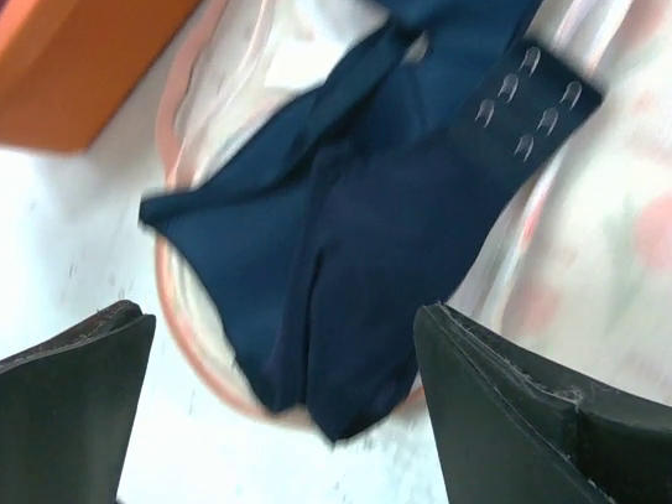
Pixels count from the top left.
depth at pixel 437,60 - 0.216 meters
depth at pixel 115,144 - 0.370 meters
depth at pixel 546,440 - 0.079 meters
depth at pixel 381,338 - 0.201 meters
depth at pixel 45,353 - 0.095 meters
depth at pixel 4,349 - 0.401 meters
